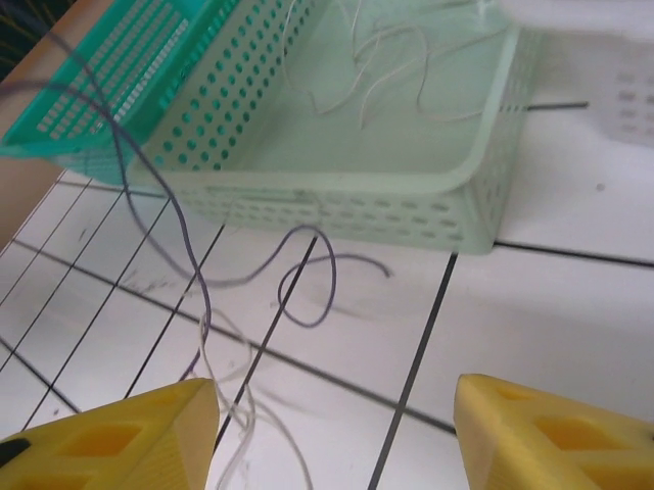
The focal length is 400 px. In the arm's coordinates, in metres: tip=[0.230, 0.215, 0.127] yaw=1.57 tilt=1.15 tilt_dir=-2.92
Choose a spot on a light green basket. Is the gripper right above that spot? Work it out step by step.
Light green basket: pixel (239, 145)
Where the gripper would land: (458, 465)
Offset right in the picture ≈ -0.138 m
Offset up in the picture ≈ 0.268 m
Picture right, in the arm's axes = (cos(yaw), sin(yaw)) = (cos(1.57), sin(1.57)) = (0.001, 1.000)
Picture up, in the arm's axes = (-sin(yaw), cos(yaw)) = (-1.000, 0.001)
Move = offset right * picture right + offset up * picture up = -0.138 * (0.001, 1.000) + 0.268 * (-1.000, 0.001) = (-0.268, -0.138) m
New position = tip + move = (0.230, 0.215) + (-0.268, -0.138) = (-0.038, 0.077) m
Distance to move = sqrt((-0.268)^2 + (-0.138)^2) = 0.301 m
Lined up (within 0.02 m)? 0.301 >= 0.02, so no
